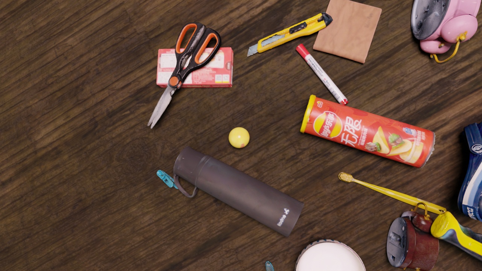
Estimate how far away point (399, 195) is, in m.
0.611
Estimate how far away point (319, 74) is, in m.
0.652
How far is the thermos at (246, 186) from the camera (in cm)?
64.1
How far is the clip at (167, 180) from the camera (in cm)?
68.2
